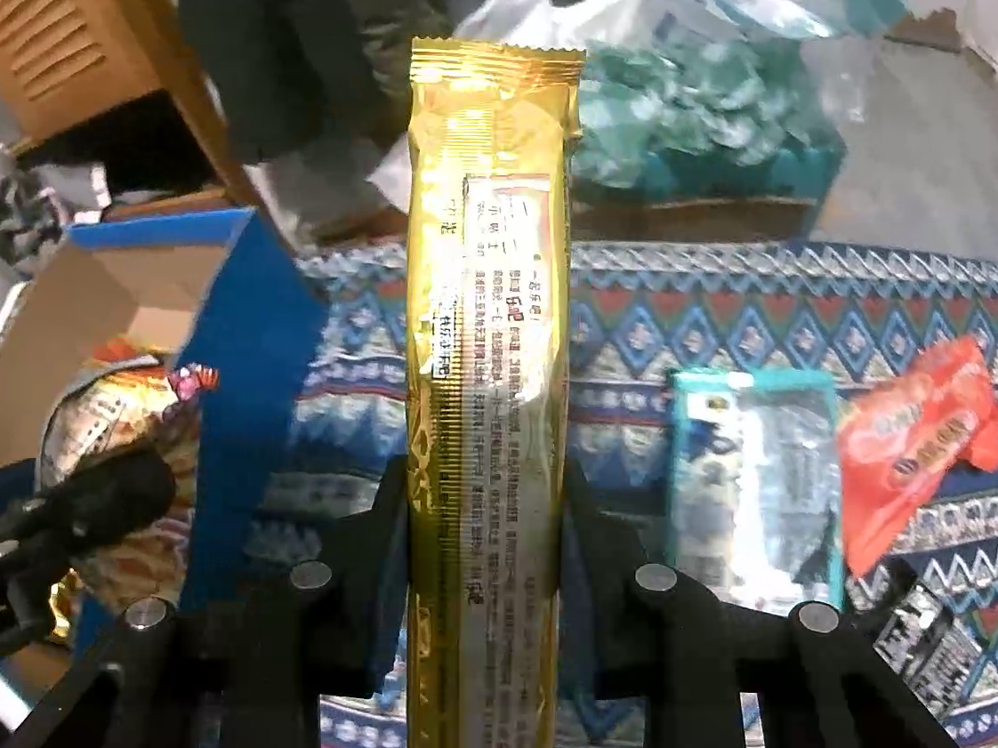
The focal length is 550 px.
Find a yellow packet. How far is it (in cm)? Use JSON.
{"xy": [494, 111], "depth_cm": 11.5}
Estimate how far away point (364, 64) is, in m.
0.513
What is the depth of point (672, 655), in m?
0.061
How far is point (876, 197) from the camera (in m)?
0.840
